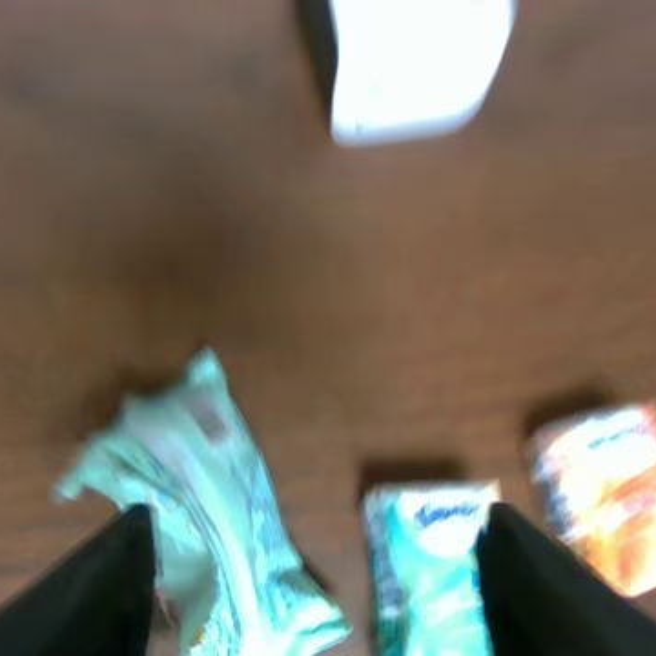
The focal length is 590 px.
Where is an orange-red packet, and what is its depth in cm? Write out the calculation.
Position in the image: (624, 516)
Edges: (587, 414), (650, 587)
Apparent size = sqrt((650 - 587)^2 + (587 - 414)^2) = 184 px
Actual size: about 7.5 cm
Distance from the camera = focal length * actual size / apparent size = 590 * 7.5 / 184 = 24.0 cm
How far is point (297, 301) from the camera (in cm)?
28.4
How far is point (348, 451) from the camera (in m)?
0.268
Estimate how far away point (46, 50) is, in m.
0.299
